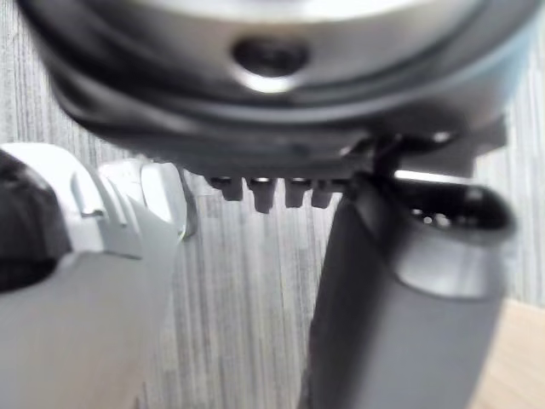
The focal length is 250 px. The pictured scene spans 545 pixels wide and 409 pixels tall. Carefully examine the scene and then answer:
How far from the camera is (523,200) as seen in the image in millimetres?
819

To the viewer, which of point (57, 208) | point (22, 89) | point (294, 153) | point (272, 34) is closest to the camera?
point (272, 34)

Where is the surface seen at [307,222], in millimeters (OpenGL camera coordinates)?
(56, -5, -600)

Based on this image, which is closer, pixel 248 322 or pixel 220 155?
pixel 220 155

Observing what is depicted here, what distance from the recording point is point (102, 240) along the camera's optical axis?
155mm

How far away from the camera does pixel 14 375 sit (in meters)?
0.10

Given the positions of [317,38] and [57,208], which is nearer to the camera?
[317,38]

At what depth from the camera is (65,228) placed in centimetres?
13.2

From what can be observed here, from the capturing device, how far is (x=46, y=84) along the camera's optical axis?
43.7cm

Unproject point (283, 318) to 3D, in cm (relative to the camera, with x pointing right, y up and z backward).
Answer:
(-0.1, -23.3, -60.4)

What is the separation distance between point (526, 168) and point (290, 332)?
911 mm

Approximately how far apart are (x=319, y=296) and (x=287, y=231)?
51.7 cm

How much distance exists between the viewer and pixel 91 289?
14.8 cm

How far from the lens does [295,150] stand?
0.196ft

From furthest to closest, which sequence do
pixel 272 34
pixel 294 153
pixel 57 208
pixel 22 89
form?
pixel 22 89 > pixel 57 208 > pixel 294 153 > pixel 272 34

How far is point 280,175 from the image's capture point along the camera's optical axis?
7.6 cm

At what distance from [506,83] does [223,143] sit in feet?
0.19

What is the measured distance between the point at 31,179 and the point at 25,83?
502 millimetres

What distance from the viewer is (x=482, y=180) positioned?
75.8 centimetres

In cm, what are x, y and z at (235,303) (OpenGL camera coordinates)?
(-11.0, -18.6, -56.7)

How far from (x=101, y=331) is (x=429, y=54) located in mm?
206

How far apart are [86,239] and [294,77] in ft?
0.51

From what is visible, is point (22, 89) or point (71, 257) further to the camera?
point (22, 89)
